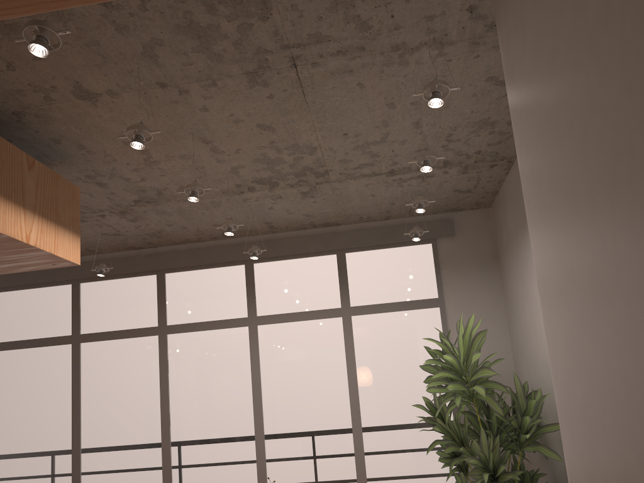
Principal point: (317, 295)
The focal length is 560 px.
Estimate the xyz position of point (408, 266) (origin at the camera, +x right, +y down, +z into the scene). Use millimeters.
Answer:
(959, -301, 5880)

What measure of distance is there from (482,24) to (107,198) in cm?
332

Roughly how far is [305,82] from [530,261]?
2.42 meters

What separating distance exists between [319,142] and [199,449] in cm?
350

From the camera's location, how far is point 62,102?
3.28 m

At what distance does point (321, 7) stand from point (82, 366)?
491cm

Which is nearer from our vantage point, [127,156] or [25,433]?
[127,156]

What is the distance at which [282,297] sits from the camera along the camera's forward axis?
6.01 m

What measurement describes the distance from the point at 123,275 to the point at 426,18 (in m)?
4.60

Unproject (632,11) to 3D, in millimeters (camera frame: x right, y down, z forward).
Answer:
(571, -515, 1007)

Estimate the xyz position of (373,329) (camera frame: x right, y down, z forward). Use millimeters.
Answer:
(586, 354, 5815)

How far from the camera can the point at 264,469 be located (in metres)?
5.71

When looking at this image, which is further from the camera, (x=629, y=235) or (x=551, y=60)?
(x=551, y=60)

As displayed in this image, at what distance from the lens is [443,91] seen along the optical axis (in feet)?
11.5

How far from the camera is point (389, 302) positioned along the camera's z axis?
5.84 m

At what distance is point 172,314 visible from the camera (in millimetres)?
6142

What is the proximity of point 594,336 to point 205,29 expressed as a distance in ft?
7.66

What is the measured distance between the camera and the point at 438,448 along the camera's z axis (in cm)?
553

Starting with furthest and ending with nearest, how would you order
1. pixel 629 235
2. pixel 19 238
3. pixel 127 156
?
pixel 127 156, pixel 19 238, pixel 629 235

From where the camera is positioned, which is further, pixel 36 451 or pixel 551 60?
pixel 36 451

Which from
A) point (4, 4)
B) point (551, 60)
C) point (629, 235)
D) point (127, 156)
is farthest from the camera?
point (127, 156)

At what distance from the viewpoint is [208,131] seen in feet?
12.3

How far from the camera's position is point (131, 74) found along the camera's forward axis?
3061 millimetres
